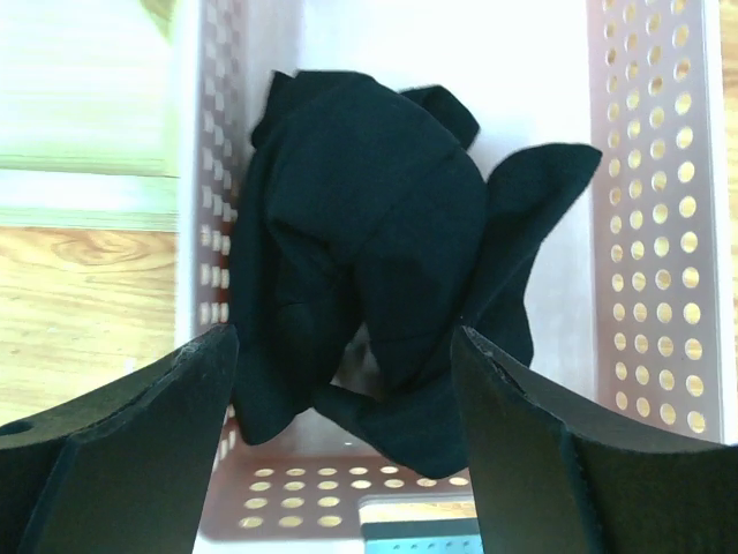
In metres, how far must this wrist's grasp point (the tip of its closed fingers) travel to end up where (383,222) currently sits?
0.049

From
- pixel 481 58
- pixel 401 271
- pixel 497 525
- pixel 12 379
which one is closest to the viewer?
pixel 497 525

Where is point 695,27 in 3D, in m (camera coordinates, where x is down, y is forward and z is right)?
(-0.104, 0.205, 0.136)

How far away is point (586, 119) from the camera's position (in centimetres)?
27.8

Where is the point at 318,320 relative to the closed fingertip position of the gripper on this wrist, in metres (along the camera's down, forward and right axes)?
(0.000, 0.063, -0.014)

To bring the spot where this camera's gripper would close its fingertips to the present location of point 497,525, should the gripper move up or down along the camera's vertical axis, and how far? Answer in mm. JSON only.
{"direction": "down", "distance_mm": 31}

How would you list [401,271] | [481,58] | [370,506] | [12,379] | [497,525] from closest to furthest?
[497,525], [401,271], [370,506], [12,379], [481,58]

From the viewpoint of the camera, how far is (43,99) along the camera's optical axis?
0.247 m

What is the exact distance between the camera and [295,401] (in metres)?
0.211

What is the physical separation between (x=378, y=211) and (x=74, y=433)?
12.5 centimetres

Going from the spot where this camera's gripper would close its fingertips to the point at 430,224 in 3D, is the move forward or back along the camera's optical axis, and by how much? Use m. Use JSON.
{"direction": "forward", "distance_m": 0.027}

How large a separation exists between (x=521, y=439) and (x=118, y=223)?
223mm

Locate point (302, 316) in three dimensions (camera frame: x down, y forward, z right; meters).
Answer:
(0.017, 0.209, -0.028)

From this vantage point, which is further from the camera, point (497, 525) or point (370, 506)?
point (370, 506)

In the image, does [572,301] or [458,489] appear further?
[572,301]

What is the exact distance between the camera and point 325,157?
0.185 m

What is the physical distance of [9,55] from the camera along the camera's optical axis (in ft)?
0.808

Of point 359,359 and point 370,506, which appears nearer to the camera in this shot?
point 370,506

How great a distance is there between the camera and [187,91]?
0.580 ft

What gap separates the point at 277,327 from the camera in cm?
20.9

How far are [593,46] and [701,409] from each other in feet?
0.645

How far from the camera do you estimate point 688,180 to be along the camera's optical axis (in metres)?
0.207

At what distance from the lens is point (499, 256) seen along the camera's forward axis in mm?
184

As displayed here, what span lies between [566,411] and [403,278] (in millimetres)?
101

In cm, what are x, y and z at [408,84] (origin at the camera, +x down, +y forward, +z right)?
(-10.5, 26.9, 2.2)

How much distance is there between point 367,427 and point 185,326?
8.0 cm

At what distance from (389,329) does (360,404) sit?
0.115 feet
